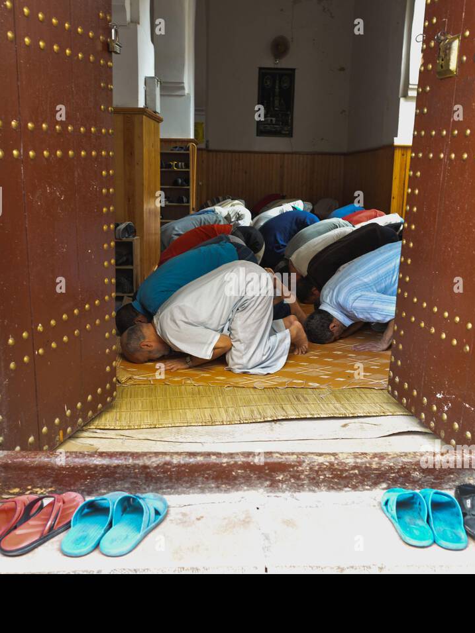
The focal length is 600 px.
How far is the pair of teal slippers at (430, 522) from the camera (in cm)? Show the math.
Endpoints: (385, 514), (463, 515)
True span ≈ 23.4 cm
Apparent span = √((463 - 385)² + (515 - 514)²) = 78 px
Distance from the camera = focal length · true span / apparent span = 600 · 23.4 / 78 = 180.0 cm
